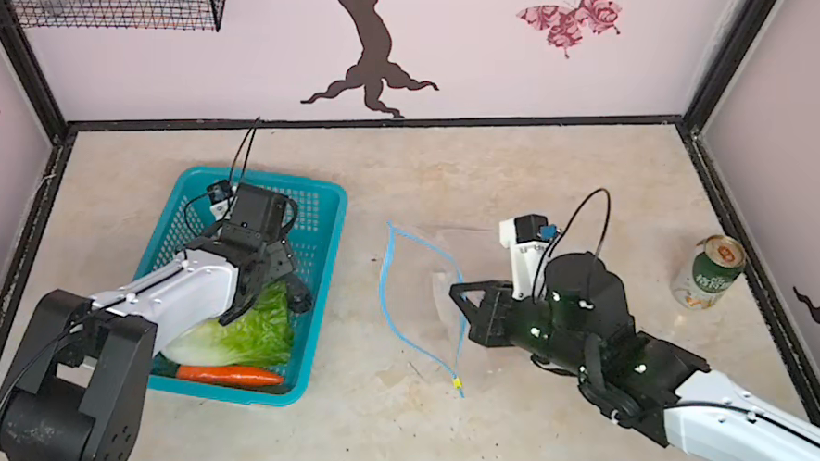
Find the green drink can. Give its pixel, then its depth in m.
(712, 266), 0.916 m
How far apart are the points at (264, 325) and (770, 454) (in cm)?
56.7
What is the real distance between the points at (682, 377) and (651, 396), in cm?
3.6
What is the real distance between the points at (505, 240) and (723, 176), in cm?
68.6
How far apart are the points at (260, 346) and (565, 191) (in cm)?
58.9
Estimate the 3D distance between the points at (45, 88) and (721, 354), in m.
1.170
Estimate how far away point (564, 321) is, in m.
0.633
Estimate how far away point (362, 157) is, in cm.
119.8
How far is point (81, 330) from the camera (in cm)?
53.6
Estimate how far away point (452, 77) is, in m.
1.225
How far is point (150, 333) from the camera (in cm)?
51.0
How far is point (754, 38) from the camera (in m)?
1.098
